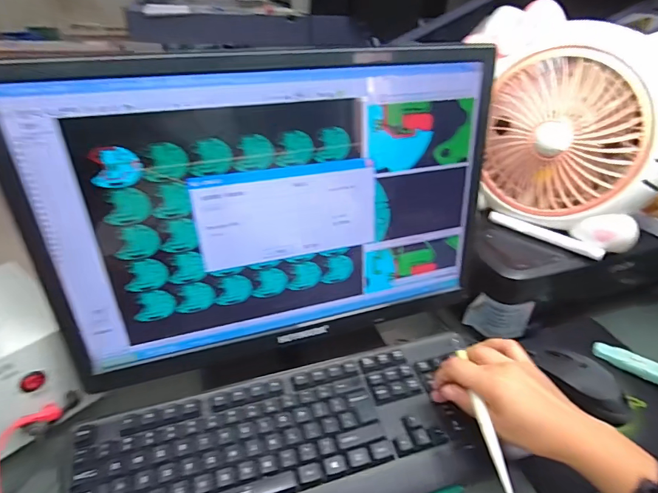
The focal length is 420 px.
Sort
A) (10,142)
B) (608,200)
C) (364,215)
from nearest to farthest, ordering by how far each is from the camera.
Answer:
(10,142) → (364,215) → (608,200)

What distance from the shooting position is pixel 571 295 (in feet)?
2.219

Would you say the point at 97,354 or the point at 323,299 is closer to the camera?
the point at 97,354

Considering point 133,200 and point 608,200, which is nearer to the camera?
point 133,200

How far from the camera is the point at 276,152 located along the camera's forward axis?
1.262ft

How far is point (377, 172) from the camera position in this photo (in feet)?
1.396

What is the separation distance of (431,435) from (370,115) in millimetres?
319

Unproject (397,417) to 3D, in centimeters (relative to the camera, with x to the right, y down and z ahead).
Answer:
(7.2, 17.9, 43.3)

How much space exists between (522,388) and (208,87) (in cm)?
36.5

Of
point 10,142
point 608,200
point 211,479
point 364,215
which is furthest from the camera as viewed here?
point 608,200

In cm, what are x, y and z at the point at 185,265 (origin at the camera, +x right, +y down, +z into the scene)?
(-13.5, 1.8, 40.3)

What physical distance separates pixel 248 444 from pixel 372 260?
22.3 centimetres

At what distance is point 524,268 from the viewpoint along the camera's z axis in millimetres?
515

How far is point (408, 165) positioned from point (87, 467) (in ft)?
1.347

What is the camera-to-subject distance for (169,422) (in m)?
0.411

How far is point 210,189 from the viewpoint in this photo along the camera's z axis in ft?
1.246

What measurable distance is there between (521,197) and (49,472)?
0.604 metres

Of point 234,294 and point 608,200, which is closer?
point 234,294

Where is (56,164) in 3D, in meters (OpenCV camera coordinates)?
(-0.210, -0.063, 0.336)

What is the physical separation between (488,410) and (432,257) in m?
0.184

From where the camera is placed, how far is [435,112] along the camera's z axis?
0.421 metres

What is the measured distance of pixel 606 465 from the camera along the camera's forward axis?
0.320 m

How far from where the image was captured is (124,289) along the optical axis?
0.393m
